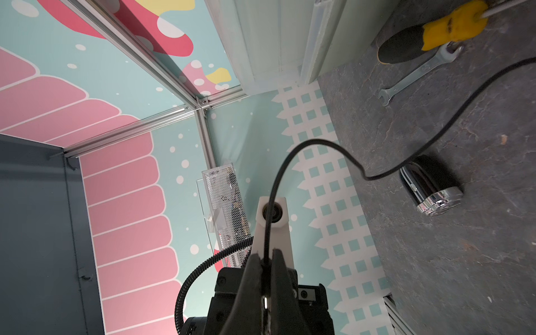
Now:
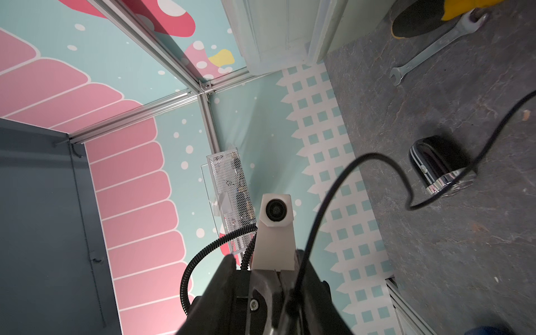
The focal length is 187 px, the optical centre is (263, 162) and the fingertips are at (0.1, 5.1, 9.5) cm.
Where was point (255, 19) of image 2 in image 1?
[249, 45]
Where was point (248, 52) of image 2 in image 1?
[243, 74]
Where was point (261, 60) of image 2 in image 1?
[255, 80]
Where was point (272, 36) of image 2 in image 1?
[265, 60]
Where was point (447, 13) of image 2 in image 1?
[426, 44]
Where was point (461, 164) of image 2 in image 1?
[449, 183]
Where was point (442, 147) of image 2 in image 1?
[429, 166]
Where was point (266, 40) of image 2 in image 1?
[259, 63]
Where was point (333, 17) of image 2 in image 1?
[322, 45]
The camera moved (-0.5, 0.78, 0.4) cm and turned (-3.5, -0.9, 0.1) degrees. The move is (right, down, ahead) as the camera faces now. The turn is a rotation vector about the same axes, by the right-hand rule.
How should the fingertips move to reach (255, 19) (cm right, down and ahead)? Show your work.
In image 1: (249, 45)
Lens distortion: small, but non-square pixels can throw off triangulation
Depth by eye ≈ 21.7 cm
Right of the camera ≈ -0.9 cm
Down from the camera ≈ -15.4 cm
Offset = (right, down, depth) - fingertips = (-0.9, -15.4, 21.7) - (0.1, 5.1, 9.5) = (-1.0, -20.5, 12.2) cm
Between the fingers? no
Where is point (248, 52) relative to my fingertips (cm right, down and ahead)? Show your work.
In image 1: (243, 74)
Lens distortion: small
Without the rotation = (243, 74) rotated by (3.5, 0.9, -0.1) degrees = (245, 60)
Disparity in y = 60 - 52 = 8 px, too small to triangulate
Depth by eye ≈ 26.2 cm
Right of the camera ≈ -2.1 cm
Down from the camera ≈ -14.3 cm
Offset = (right, down, depth) - fingertips = (-2.1, -14.3, 26.2) - (0.1, 5.1, 9.5) = (-2.2, -19.4, 16.7) cm
Between the fingers? no
